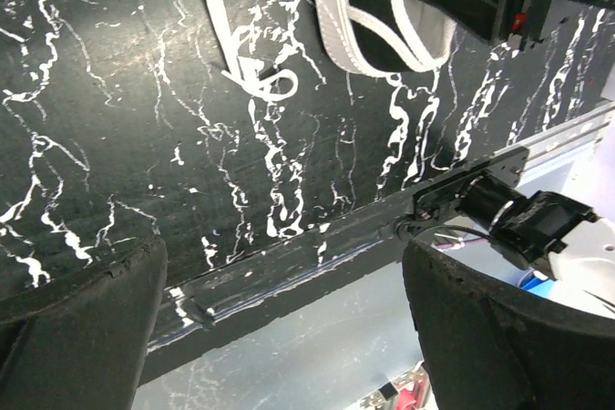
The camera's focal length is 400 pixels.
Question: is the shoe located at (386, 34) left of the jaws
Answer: No.

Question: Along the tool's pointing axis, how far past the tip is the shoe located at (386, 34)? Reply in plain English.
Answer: The approach-axis offset between the TCP and the shoe located at (386, 34) is 15.6 centimetres.

